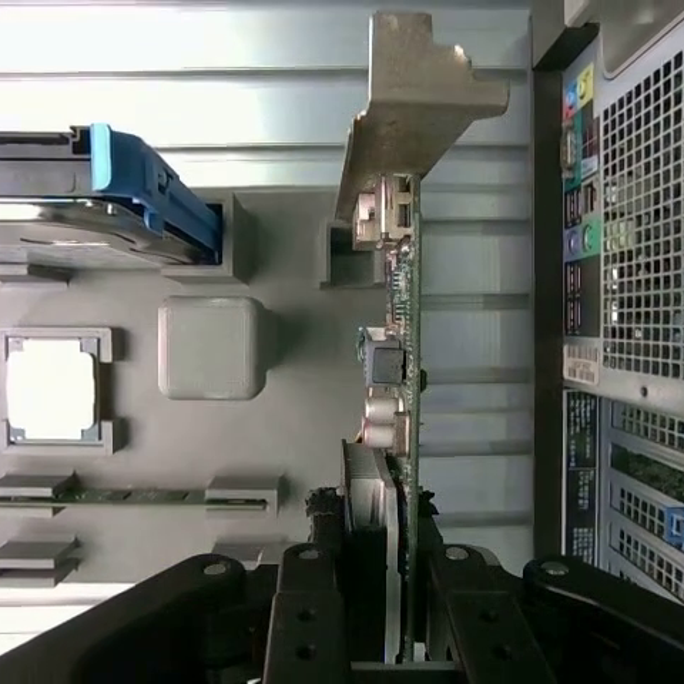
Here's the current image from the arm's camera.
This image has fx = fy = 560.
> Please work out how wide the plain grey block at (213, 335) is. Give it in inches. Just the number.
1.1
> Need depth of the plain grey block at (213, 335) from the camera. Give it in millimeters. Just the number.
154
